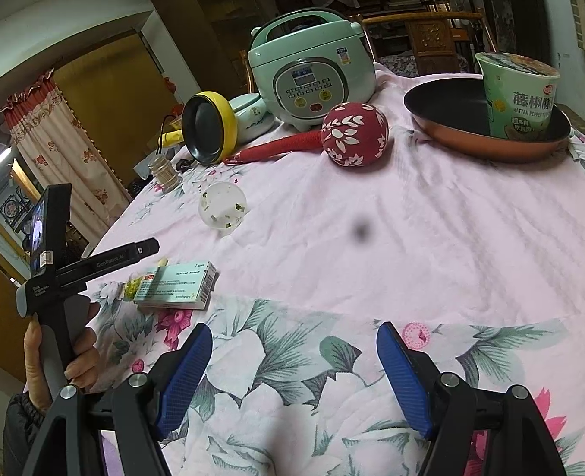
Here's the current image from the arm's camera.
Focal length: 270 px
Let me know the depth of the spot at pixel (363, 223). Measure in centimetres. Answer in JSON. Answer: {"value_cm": 24.0}
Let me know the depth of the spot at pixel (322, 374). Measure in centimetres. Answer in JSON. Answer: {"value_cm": 15.6}
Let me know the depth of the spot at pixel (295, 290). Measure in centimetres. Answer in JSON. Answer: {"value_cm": 21.2}
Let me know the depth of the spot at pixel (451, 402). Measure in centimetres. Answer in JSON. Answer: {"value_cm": 5.8}
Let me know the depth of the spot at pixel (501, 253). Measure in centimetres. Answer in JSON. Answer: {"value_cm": 15.9}
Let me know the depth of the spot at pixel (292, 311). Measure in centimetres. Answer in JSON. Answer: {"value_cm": 19.9}
